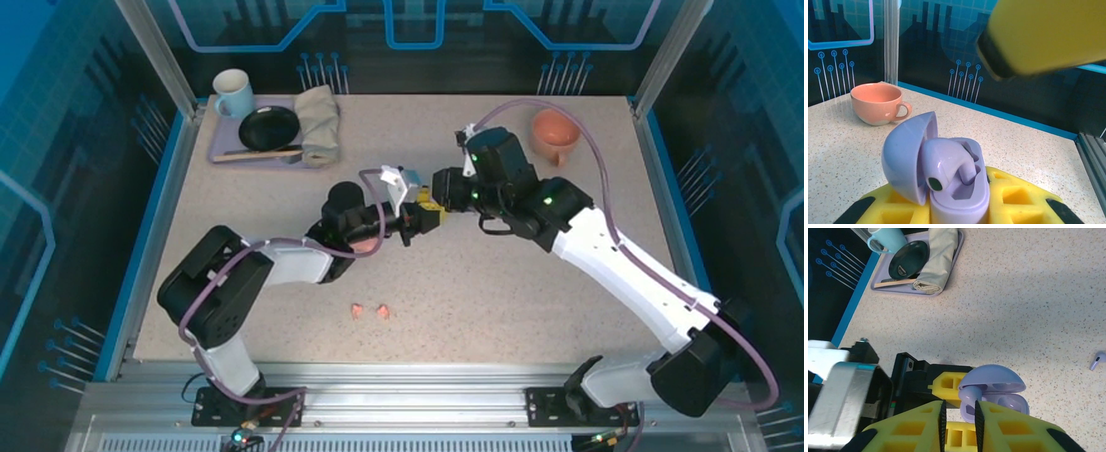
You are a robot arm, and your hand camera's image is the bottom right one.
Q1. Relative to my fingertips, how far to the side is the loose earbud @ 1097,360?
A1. That's 21.7 centimetres to the right.

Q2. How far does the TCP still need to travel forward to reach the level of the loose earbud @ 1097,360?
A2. 17.4 centimetres ahead.

